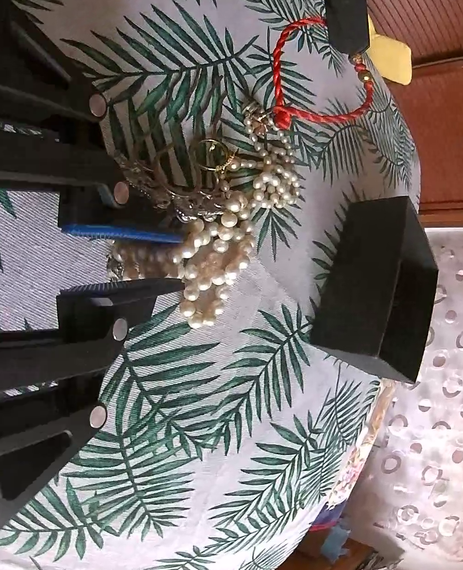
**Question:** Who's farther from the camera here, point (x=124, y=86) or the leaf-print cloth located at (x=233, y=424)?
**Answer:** The farther one is the leaf-print cloth located at (x=233, y=424).

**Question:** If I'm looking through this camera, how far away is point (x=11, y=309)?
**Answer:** I'd estimate 0.090 m.

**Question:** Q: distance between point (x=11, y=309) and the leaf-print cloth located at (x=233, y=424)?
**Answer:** 0.137 m or so.

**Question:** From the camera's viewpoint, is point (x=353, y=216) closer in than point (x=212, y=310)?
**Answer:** nope

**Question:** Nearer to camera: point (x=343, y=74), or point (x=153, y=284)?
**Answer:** Point (x=153, y=284) is nearer the lens.

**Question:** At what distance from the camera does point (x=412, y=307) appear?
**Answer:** Estimated at 0.253 m.

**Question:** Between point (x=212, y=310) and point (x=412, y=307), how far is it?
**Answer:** They're about 0.226 m apart.

